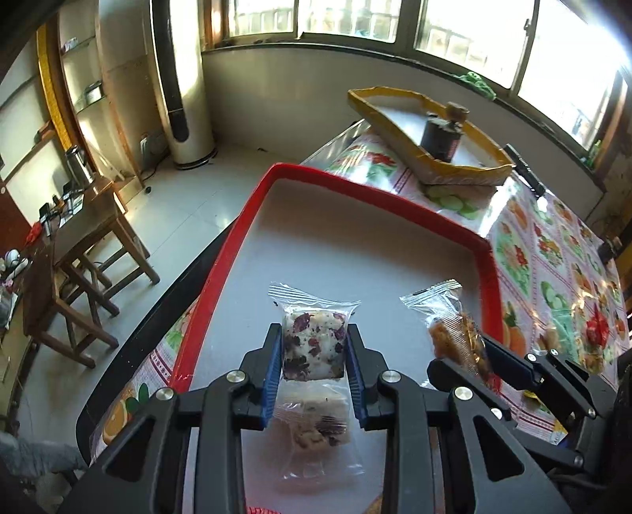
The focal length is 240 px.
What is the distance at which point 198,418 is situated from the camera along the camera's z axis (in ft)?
0.198

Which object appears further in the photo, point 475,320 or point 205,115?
point 205,115

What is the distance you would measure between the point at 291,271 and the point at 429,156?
21.0 cm

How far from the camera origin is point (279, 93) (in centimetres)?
122.8

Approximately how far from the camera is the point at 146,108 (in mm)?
1154

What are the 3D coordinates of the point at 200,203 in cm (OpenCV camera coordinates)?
(-71.0, -40.2, 137.8)

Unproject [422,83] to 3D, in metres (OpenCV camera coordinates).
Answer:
(0.526, -0.883, 0.834)

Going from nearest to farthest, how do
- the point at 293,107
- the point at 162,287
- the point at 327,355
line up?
the point at 327,355
the point at 162,287
the point at 293,107

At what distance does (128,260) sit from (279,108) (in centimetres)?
130.9

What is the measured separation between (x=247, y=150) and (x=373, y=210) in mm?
1858

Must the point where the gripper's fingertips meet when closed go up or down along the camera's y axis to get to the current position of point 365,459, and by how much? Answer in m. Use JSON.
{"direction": "down", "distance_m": 0.085}

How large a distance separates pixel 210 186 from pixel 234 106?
0.638 meters

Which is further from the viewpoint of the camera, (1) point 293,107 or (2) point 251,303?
(1) point 293,107

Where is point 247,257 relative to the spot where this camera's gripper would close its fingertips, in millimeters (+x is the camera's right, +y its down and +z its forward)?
(-42, -41, 23)

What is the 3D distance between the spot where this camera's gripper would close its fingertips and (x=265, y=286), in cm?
4.2

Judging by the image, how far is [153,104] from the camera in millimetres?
1181

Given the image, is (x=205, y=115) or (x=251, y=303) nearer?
(x=251, y=303)

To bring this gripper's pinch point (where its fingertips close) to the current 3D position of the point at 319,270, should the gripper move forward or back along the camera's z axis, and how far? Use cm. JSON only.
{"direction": "forward", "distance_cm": 3.2}

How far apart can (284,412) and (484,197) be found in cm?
34.2

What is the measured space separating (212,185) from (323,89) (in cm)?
93.9

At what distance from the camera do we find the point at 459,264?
0.183m

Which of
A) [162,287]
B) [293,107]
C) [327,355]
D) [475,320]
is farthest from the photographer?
[293,107]

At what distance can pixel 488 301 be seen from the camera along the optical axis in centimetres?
16.3

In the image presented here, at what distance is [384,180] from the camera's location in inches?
10.11

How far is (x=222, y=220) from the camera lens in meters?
1.310

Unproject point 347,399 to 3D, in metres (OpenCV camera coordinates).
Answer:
(0.020, 0.079, 0.130)

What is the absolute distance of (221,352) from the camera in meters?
0.128
